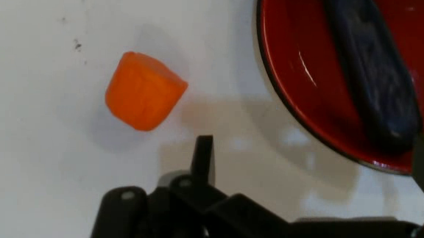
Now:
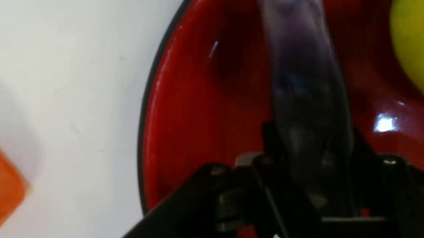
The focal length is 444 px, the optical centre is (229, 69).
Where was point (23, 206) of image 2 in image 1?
[183, 96]
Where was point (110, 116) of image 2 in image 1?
[227, 34]
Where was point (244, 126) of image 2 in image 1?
[308, 24]
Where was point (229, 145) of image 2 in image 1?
[301, 36]
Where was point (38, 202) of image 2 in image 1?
[192, 92]
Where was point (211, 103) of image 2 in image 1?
[287, 12]
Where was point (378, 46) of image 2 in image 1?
out of view
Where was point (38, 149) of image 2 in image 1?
[188, 61]
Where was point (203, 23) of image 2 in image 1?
out of view
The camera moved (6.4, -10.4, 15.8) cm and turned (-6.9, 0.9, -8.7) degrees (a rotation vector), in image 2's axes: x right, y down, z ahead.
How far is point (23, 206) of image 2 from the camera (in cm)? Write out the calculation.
Match in image 1: (183, 96)
Lens distortion: small
With the camera's turn undone = (183, 96) rotated by (6.9, -0.9, 8.7) degrees = (176, 35)
Parallax in y = 35 - 206 = -171 px
Pixels from centre = 35 - 69 = -34 px
Depth = (focal length * move down - pixels from centre * move ahead) / parallax = (444 * (-10.4) - (-34) * 15.8) / (-171) = (-4617.6 - (-537.2)) / (-171) = -4080.4 / (-171) = 23.9 cm
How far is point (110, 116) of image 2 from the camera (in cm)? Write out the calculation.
Match in image 1: (227, 34)
Lens distortion: small
With the camera's turn undone = (227, 34) rotated by (6.9, -0.9, 8.7) degrees = (229, -21)
Parallax in y = -21 - 116 = -137 px
Pixels from centre = -21 - 69 = -90 px
Depth = (focal length * move down - pixels from centre * move ahead) / parallax = (444 * (-10.4) - (-90) * 15.8) / (-137) = (-4617.6 - (-1422)) / (-137) = -3195.6 / (-137) = 23.3 cm
